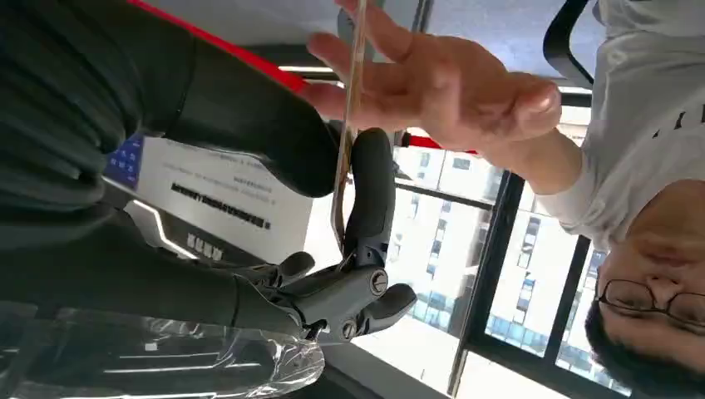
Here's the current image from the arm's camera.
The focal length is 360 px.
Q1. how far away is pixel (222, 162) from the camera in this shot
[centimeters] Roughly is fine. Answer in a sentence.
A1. Pixel (222, 162) appears at a camera distance of 380 centimeters.

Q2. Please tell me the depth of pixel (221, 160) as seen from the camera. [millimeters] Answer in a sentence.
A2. The estimated depth of pixel (221, 160) from the camera is 3805 millimeters.

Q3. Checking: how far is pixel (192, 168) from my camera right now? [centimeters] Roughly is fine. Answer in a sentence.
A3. Along the camera's viewing axis, pixel (192, 168) is 404 centimeters out.

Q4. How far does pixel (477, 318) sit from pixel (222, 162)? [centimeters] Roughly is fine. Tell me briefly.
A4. Straight-line distance, pixel (222, 162) to pixel (477, 318): 297 centimeters.

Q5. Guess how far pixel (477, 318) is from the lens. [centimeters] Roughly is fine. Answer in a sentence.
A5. The range from the camera to pixel (477, 318) is 324 centimeters.

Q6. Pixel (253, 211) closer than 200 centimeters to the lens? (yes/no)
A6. no

